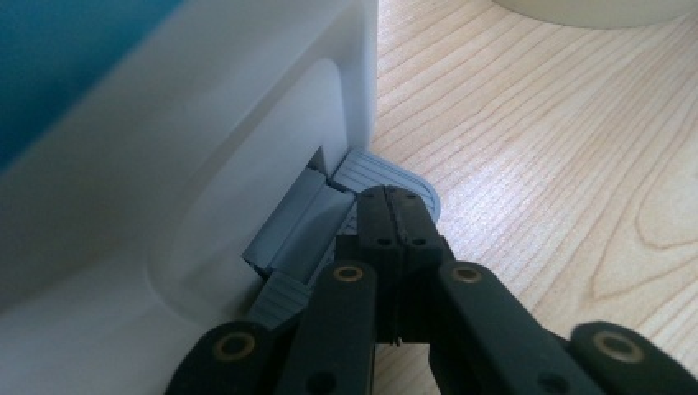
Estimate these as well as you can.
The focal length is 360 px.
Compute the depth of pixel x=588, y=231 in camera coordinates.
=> 4.8 inches
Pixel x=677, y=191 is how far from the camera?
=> 5.0 inches
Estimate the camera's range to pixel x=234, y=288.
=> 3.4 inches
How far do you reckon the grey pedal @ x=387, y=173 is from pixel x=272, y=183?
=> 1.6 inches
